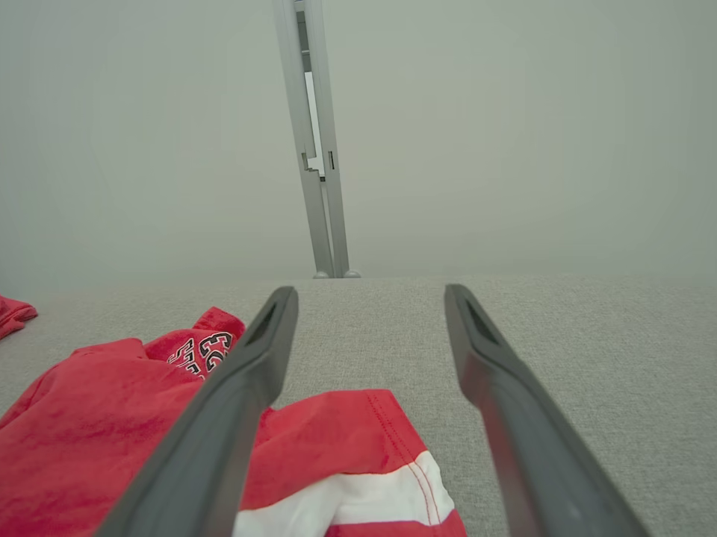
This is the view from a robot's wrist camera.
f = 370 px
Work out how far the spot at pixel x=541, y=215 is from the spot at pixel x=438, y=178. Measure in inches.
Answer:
8.4 in
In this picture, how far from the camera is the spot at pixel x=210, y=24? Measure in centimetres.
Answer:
65.5 cm
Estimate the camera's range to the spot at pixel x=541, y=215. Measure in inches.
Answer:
28.3 in
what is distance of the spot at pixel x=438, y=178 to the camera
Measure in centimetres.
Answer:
71.6 cm
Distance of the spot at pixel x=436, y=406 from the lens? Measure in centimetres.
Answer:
27.8 cm
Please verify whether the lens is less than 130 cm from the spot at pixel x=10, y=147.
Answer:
Yes
